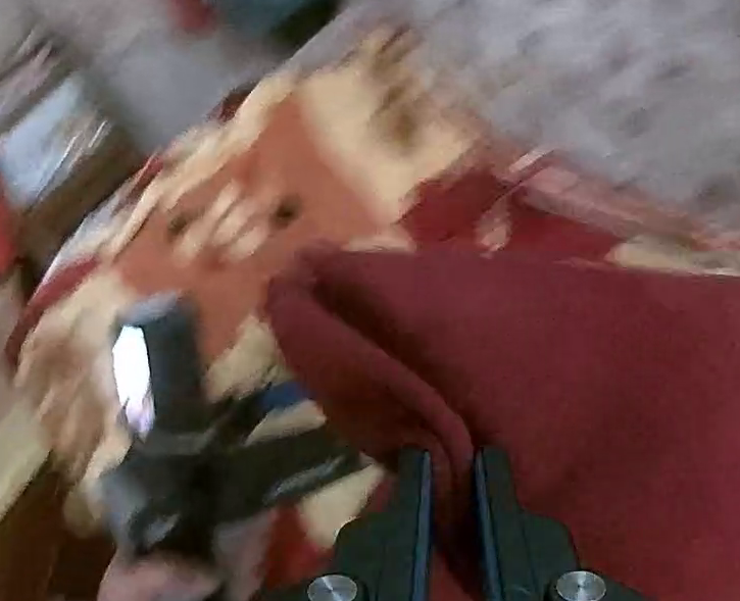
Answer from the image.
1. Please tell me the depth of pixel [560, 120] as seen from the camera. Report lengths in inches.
About 20.9 inches.
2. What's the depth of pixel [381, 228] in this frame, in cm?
About 58.5 centimetres.
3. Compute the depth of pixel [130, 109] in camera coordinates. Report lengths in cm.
About 154.0 centimetres.
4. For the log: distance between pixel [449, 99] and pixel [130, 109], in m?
About 1.190 metres.
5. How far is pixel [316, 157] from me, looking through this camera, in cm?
About 63.5 centimetres.
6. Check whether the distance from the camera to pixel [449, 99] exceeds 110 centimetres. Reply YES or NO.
NO.
